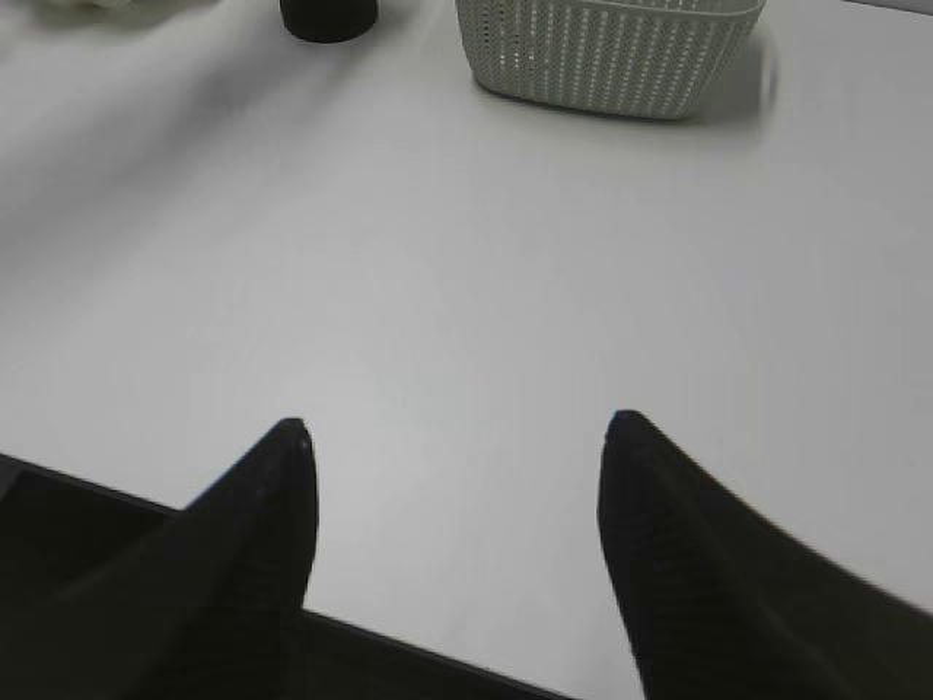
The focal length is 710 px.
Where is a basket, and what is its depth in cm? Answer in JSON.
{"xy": [607, 51], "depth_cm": 46.5}
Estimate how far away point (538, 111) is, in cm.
51.9
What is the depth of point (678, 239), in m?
0.447
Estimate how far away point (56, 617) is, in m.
0.067
